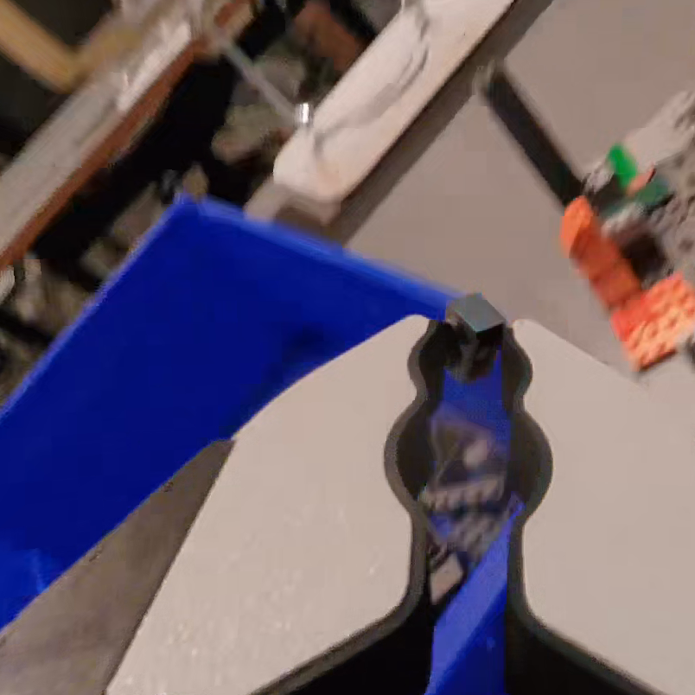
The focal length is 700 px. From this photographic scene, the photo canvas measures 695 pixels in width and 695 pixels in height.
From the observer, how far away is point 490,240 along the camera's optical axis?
36.6cm

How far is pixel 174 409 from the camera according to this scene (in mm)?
429

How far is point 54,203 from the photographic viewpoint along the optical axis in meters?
1.62

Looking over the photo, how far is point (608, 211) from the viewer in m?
0.30

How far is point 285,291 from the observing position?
0.39 meters

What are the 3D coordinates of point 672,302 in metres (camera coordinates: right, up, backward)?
(0.127, 0.017, -0.253)

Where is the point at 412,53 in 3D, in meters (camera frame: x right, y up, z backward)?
(0.059, 0.234, -0.570)

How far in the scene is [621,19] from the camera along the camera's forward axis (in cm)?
39.8

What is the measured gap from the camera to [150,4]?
0.49 metres

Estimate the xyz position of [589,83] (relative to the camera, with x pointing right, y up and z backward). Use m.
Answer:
(0.140, 0.149, -0.383)

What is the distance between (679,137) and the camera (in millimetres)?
297

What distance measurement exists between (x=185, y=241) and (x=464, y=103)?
21.2cm

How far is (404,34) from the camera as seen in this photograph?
0.61m
